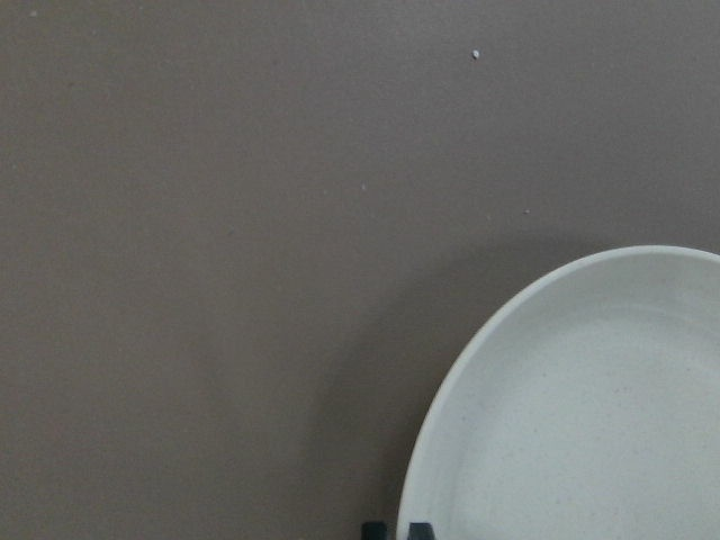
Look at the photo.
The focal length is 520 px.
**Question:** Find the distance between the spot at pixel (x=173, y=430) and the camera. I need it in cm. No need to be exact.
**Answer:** 16 cm

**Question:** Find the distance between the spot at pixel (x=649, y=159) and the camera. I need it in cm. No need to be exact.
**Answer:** 22 cm

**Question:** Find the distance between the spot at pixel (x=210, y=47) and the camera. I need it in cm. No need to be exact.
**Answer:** 18 cm

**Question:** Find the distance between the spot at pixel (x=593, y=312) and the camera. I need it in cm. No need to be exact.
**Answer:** 18 cm

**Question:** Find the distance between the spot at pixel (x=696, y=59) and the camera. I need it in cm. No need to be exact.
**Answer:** 23 cm

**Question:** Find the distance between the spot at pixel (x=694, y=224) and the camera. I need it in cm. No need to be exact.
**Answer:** 22 cm

